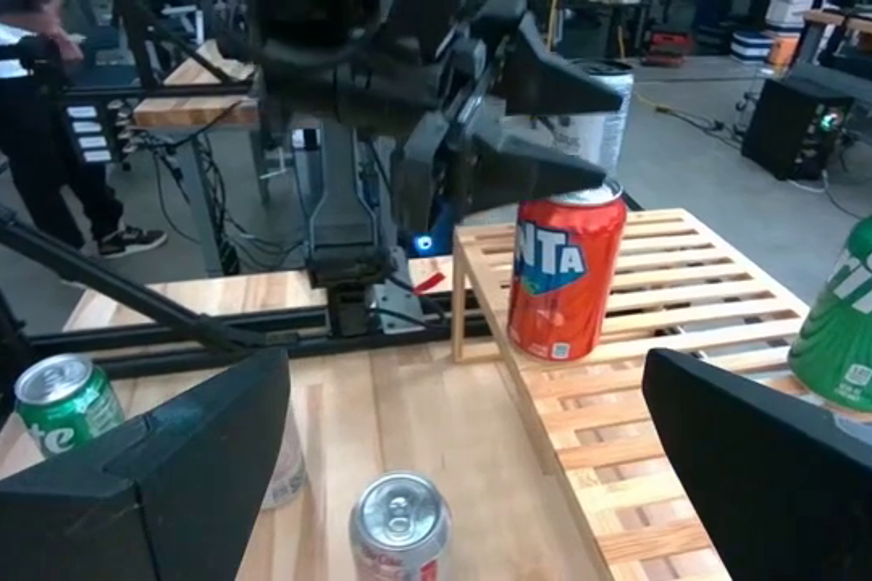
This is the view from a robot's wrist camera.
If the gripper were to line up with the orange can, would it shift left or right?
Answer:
right
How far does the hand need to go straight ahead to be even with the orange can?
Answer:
21.1 cm
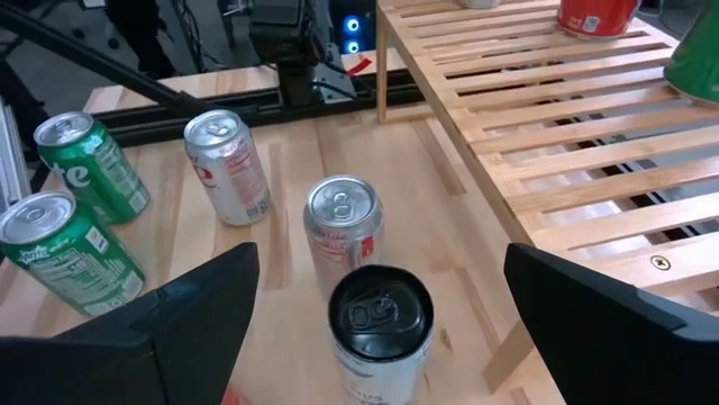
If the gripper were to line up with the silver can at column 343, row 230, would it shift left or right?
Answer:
left
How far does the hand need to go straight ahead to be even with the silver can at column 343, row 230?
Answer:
15.1 cm
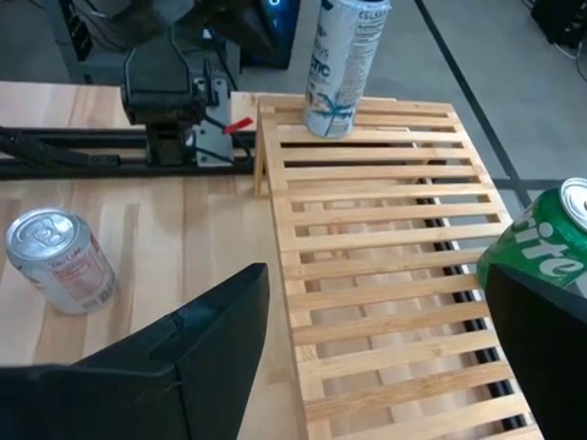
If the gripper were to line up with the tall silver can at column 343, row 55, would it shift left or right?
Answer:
left
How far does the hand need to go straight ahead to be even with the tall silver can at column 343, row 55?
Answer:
28.4 cm
